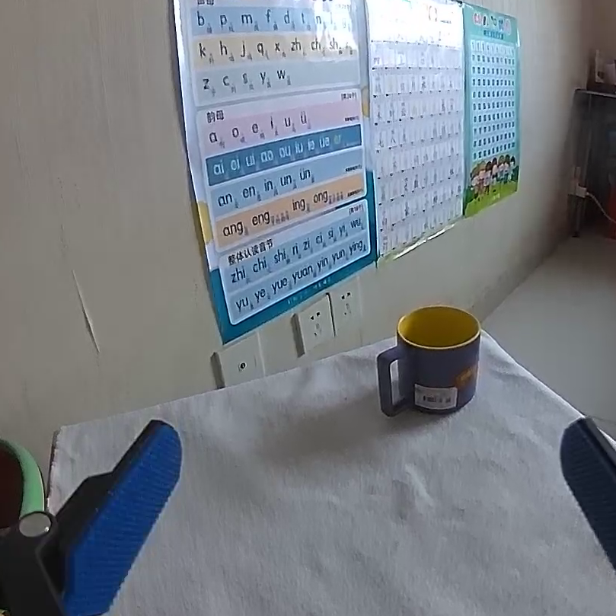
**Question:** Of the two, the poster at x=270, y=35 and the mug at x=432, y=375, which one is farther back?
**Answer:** Of the poster at x=270, y=35 and the mug at x=432, y=375, the camera is farther from the poster.

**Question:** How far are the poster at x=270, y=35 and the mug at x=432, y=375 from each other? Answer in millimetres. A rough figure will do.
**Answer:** The Euclidean distance from the poster at x=270, y=35 to the mug at x=432, y=375 measures 538 mm.

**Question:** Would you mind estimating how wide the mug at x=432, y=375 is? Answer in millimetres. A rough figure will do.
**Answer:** To grasp the mug at x=432, y=375, the gripper must open about 100 mm.

